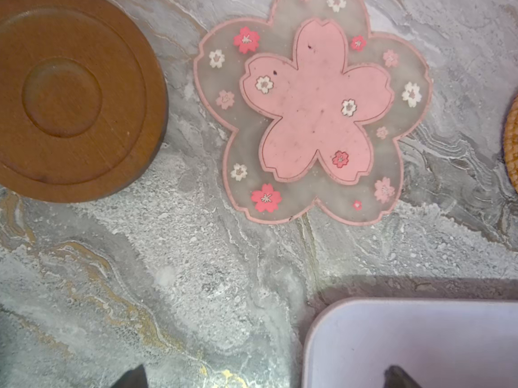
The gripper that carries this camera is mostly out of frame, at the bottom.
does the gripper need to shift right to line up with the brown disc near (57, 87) no
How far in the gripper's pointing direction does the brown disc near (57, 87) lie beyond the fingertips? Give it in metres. 0.115
